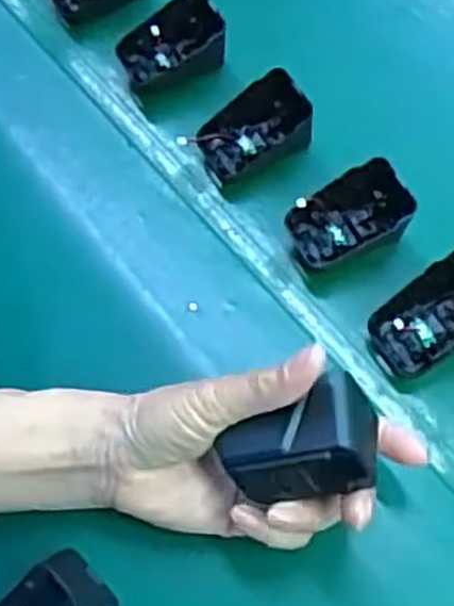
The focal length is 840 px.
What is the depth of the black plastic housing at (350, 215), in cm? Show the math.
Edge pixels: (292, 255), (410, 191)
Real size ~ 7.6 cm
Apparent size = sqrt((410 - 292)**2 + (255 - 191)**2) = 134 px
Depth = focal length * real size / apparent size = 840 * 7.6 / 134 = 47.6 cm
